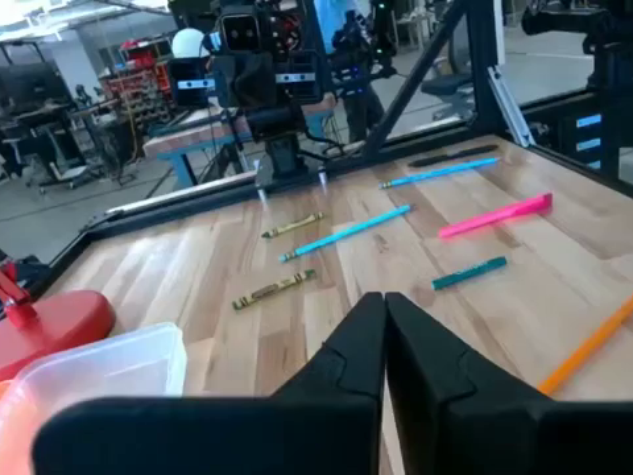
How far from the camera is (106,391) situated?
37.9cm

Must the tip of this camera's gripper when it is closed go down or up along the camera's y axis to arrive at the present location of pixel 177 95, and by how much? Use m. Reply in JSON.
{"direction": "up", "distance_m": 0.197}

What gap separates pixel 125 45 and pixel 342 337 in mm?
5263

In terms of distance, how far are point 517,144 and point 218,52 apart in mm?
467

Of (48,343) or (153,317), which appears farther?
(153,317)

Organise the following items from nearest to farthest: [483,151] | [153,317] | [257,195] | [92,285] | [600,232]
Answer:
[600,232] < [153,317] < [92,285] < [483,151] < [257,195]

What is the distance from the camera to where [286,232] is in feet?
1.914

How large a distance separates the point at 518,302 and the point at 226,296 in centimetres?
29.6

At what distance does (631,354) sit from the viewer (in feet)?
0.852

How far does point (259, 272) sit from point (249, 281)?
0.061 feet

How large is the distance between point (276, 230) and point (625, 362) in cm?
42.8

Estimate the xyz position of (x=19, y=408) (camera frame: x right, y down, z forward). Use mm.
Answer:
(-226, 131, 340)

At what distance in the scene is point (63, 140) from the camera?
466.0 cm

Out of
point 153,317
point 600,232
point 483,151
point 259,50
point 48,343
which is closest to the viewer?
point 600,232

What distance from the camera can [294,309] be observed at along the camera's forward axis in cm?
41.5

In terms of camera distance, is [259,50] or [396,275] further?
[259,50]

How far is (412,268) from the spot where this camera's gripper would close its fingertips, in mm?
323

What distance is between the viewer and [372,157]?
2.434 ft

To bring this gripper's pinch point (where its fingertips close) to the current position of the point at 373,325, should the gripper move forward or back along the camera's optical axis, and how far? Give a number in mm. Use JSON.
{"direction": "back", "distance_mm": 24}

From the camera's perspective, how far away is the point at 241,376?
350 millimetres

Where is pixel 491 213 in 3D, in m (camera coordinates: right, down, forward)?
(0.199, -0.028, 0.471)

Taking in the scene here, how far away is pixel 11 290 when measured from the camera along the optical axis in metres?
0.449

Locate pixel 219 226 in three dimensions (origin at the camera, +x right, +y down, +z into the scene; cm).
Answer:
(-14.8, -1.7, 67.2)

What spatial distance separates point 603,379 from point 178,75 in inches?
21.12

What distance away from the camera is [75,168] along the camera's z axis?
4.776 meters

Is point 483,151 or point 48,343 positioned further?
point 483,151

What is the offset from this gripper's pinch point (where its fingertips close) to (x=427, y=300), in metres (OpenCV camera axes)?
(0.080, 0.035, 0.262)
